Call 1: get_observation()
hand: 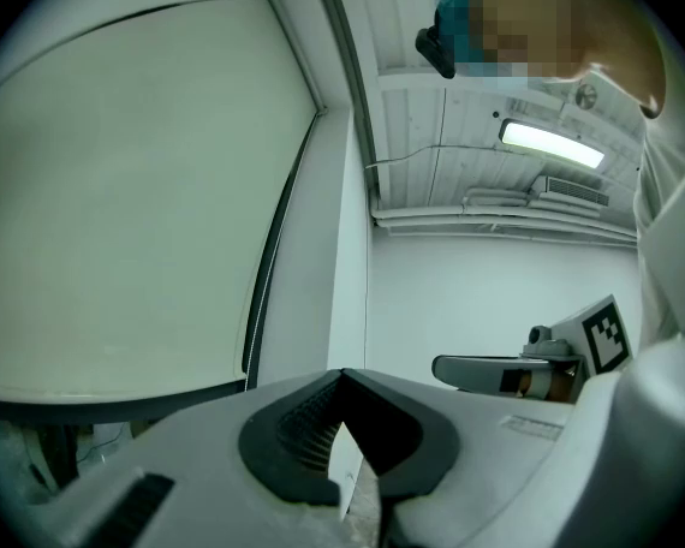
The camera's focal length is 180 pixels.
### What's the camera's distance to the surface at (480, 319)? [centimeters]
158.7 cm

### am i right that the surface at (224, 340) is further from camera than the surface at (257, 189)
No

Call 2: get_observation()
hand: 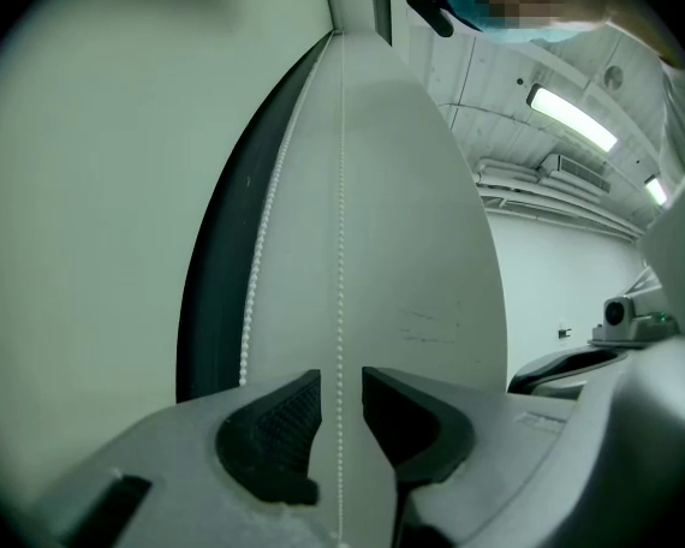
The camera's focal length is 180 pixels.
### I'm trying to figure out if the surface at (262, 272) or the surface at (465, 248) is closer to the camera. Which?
The surface at (465, 248)

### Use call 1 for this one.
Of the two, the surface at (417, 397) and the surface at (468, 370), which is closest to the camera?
The surface at (417, 397)

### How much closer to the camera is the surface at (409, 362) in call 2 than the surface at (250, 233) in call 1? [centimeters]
37.8 cm

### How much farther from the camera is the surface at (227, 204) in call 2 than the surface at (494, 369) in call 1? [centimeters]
3.8 cm

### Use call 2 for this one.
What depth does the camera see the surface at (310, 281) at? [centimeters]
15.5 cm

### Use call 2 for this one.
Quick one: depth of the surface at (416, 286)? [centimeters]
13.8 cm

